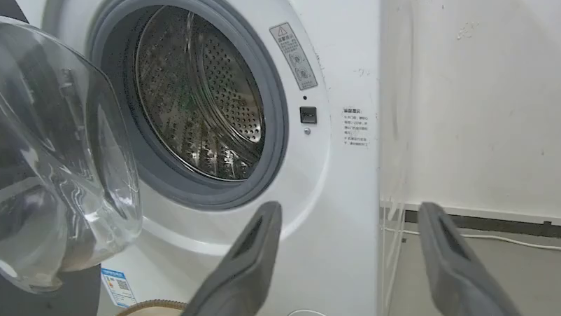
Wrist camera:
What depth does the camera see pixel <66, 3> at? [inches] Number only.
22.2
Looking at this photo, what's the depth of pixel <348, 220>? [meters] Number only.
0.467
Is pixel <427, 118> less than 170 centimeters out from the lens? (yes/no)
yes
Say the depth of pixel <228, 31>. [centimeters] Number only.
45.8
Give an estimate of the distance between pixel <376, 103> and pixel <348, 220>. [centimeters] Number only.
16.8
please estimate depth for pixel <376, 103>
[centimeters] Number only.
39.4
